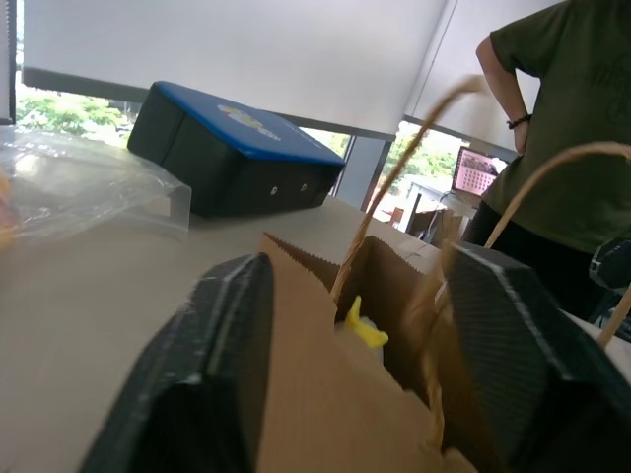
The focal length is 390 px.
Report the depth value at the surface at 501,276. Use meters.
~0.073 meters
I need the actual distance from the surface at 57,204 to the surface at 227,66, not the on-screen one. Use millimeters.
~630 millimeters
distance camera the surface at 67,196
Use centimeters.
~37.9 centimeters
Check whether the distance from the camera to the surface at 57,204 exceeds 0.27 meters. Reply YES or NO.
YES
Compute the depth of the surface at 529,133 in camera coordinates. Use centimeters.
~107.2 centimeters
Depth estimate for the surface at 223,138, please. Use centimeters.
~45.6 centimeters
